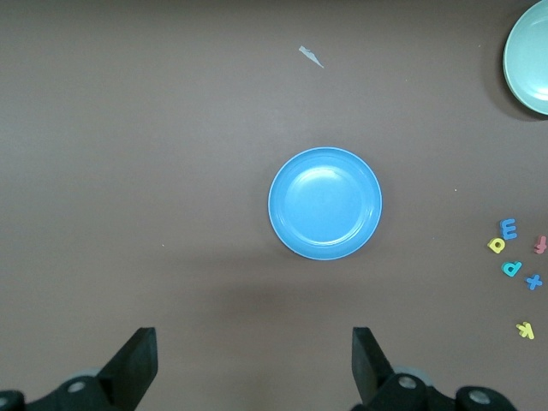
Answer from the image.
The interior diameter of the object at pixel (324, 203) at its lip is 0.183m.
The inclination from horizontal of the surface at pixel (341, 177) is 4°.
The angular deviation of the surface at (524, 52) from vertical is 86°.
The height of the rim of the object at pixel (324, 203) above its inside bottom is 0.016m.
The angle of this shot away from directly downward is 5°.
